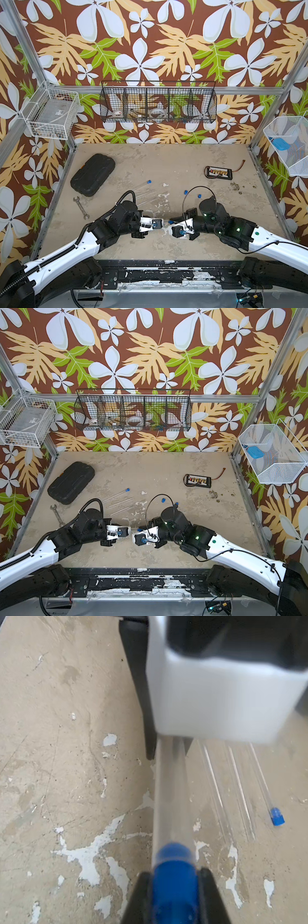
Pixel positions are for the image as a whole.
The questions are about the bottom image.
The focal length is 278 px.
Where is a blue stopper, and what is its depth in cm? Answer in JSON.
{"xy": [176, 894], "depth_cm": 7.8}
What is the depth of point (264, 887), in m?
0.36
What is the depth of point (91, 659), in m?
0.31
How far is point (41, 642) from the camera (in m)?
0.28
